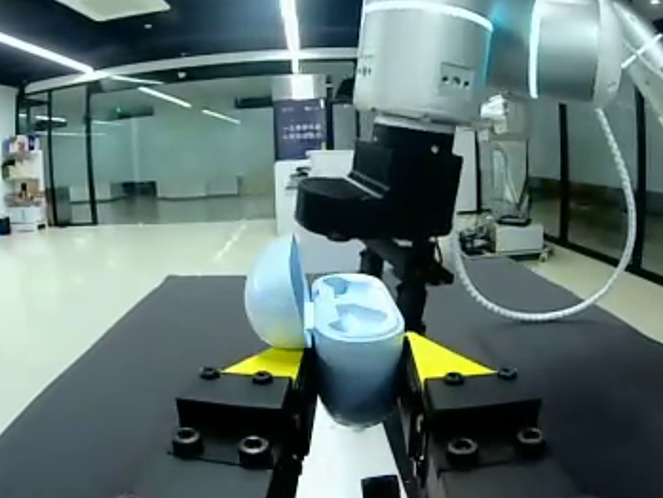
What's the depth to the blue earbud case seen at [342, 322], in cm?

11.1 cm

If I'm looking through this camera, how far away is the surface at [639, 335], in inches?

14.6 in

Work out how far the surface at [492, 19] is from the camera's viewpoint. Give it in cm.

23.0 cm

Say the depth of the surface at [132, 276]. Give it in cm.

296.5 cm

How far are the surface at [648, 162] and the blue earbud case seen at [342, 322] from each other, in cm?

308.7 cm

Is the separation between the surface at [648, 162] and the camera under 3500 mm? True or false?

true

